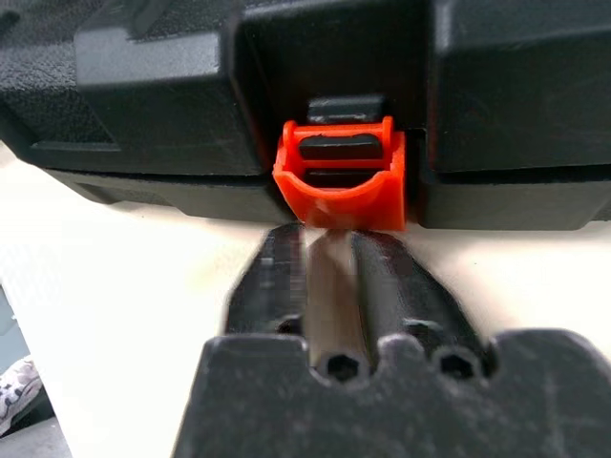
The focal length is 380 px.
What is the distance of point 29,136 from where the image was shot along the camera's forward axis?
0.341ft

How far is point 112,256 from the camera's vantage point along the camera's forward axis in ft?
0.427

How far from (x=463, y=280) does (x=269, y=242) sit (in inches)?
1.91

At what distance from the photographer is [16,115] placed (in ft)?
0.320

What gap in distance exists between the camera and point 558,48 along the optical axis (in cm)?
5.1

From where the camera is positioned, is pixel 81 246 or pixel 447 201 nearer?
pixel 447 201

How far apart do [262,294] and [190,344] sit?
5.0 cm

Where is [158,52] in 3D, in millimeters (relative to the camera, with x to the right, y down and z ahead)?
(-27, -33, 71)

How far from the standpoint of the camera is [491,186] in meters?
0.074

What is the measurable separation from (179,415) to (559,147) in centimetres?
10.4

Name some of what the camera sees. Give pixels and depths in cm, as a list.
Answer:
- small orange latch (342, 181): 8.3 cm

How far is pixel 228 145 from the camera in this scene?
80 mm

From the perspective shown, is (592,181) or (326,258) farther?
(326,258)

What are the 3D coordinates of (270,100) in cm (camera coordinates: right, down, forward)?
(-0.7, -2.7, 7.9)

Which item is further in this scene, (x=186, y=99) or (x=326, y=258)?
(x=326, y=258)

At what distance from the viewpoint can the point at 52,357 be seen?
0.378 ft

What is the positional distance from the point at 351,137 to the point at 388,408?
0.049 metres

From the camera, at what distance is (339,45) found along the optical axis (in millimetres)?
67
